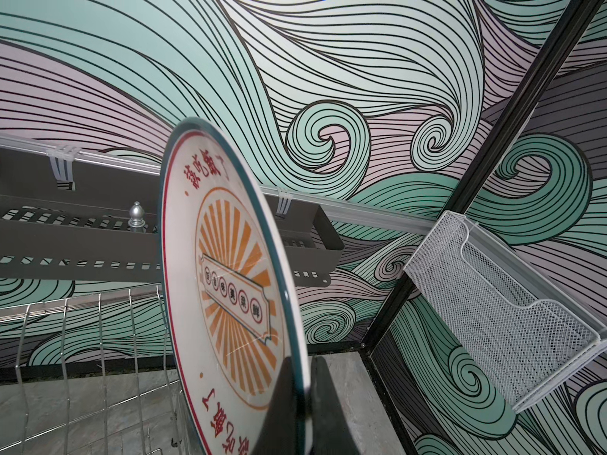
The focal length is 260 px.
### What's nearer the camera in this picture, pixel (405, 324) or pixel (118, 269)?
Pixel (118, 269)

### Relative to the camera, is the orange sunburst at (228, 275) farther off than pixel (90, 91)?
No

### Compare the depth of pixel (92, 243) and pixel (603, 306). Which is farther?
Pixel (603, 306)

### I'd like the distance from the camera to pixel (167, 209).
0.179 meters

